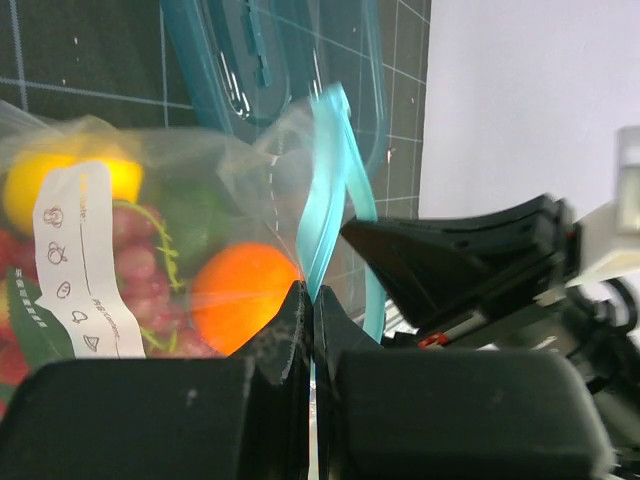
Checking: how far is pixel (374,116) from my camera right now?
Approximately 24.5 in
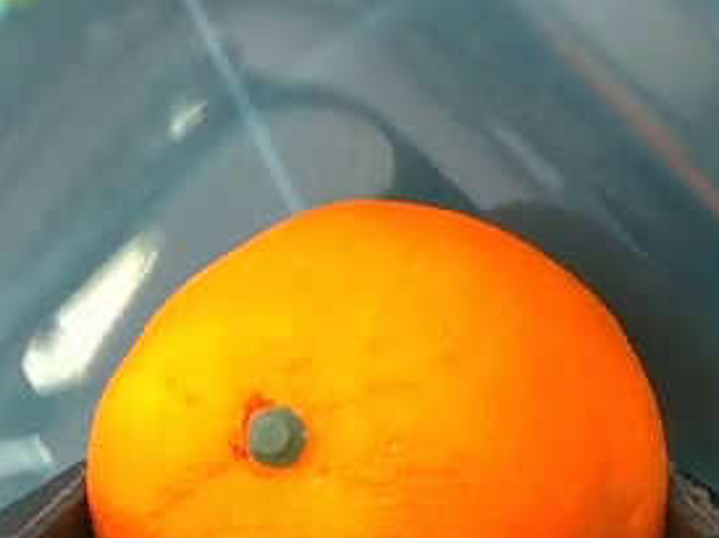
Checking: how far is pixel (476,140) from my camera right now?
Approximately 7.1 in
